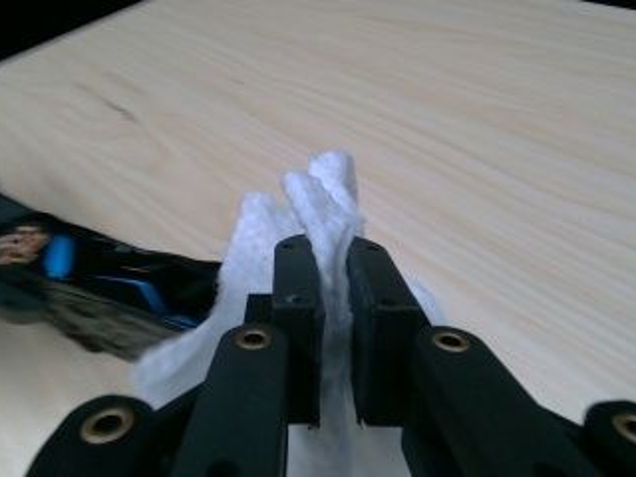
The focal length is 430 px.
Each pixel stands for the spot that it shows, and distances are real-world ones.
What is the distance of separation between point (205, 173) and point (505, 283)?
0.173 m

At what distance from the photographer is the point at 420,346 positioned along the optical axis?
0.228ft

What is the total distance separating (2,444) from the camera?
0.158 m

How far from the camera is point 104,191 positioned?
0.253 m

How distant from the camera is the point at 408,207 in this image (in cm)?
22.9

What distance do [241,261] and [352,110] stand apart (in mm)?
195

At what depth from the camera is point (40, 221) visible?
0.483ft

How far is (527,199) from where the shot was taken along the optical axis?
228mm

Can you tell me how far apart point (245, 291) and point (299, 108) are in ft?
0.686

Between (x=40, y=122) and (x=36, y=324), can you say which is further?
(x=40, y=122)

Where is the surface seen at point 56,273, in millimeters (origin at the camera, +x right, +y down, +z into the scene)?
(-83, 11, 130)

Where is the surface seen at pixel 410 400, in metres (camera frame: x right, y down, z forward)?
(0.016, 0.028, 0.075)

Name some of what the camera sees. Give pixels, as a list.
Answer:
- white wet wipe [301,213]

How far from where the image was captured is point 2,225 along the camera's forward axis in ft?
0.480

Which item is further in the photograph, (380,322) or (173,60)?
(173,60)

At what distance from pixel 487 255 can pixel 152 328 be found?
0.499 feet

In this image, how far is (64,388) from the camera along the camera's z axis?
6.78 inches
